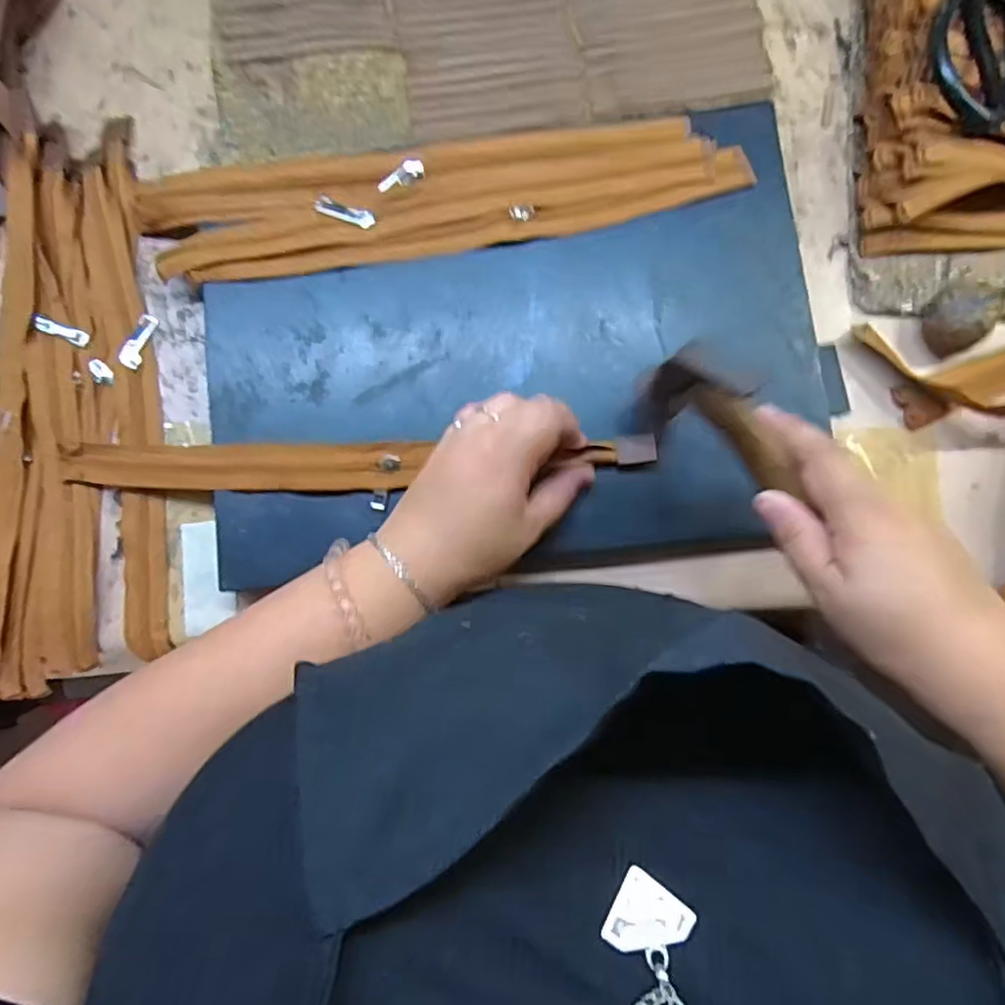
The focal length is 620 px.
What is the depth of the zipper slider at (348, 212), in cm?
43.5
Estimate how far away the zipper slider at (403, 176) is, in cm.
42.0
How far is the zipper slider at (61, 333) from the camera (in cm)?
44.1
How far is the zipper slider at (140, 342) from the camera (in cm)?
44.3
